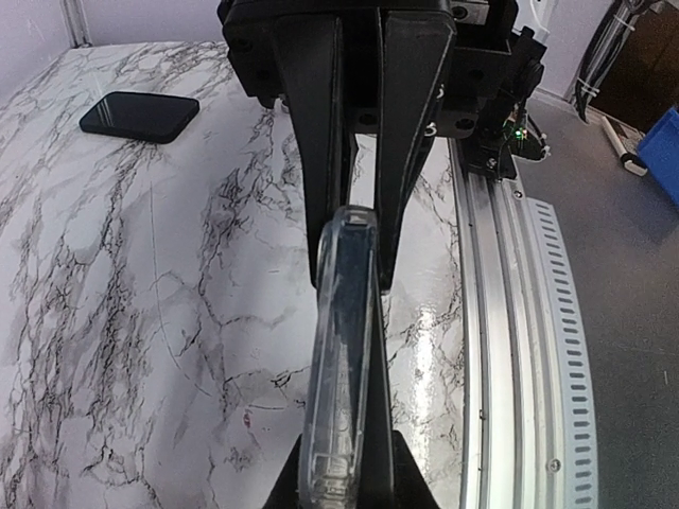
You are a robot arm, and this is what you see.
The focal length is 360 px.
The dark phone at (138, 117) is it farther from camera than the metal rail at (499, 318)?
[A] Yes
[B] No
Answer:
A
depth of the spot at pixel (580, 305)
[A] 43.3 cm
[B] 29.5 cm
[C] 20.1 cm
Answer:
B
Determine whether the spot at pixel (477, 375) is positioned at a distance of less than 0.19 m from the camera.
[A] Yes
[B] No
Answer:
B
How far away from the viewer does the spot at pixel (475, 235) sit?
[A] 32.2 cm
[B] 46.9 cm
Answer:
A
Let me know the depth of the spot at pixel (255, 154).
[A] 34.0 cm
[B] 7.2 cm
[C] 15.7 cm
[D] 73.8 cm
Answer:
A
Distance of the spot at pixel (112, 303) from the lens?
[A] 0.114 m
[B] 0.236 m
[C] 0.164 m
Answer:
B
